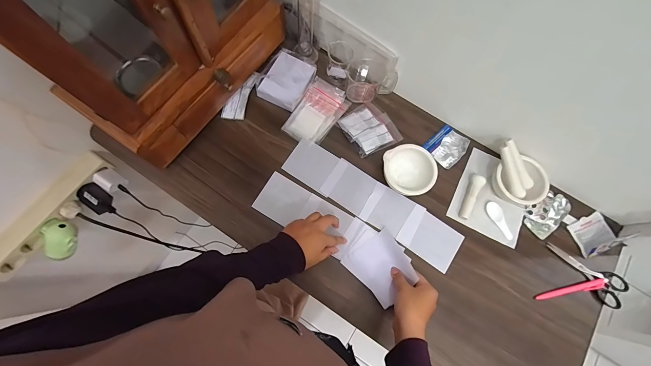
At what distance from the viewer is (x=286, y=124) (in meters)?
0.596

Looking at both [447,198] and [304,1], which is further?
[447,198]

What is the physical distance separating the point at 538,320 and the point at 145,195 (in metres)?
0.989

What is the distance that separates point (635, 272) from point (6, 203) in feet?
7.587

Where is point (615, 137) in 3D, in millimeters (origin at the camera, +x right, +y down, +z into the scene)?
(543, -86, 535)

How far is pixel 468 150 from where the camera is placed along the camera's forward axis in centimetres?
60.5

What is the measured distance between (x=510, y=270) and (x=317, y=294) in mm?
366

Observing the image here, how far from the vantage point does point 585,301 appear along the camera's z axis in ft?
1.699

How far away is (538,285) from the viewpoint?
53.5 cm

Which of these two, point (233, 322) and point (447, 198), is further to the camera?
point (447, 198)

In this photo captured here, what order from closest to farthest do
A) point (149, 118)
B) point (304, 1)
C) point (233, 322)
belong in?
point (233, 322)
point (149, 118)
point (304, 1)

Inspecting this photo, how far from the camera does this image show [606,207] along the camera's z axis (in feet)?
1.826

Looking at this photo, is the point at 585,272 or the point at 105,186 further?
the point at 105,186

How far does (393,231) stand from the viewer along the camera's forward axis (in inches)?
21.63

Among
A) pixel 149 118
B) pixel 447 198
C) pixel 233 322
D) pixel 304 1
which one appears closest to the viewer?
pixel 233 322

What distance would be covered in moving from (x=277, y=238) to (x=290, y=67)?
360 mm

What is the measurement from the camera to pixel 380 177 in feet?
1.882

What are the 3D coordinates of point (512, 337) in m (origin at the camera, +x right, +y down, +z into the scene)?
(0.330, 0.273, 0.506)

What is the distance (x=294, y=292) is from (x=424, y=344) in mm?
809

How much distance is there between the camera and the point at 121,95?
0.384m

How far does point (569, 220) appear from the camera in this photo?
570mm

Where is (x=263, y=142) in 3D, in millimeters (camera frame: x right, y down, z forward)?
(-127, -83, 581)

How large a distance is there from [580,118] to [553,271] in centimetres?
31.5
